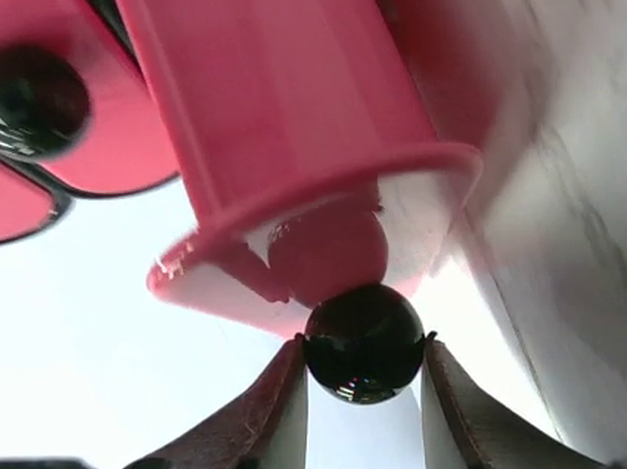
(1) which way to nudge the arm for the round black knob located at [25, 96], left or right
Reply in plain English.
Solution: Left for the round black knob located at [25, 96].
(2) depth from camera for the round black knob located at [25, 96]
I need it in cm. Round it. Reply in plain English.
Solution: Depth: 15 centimetres.
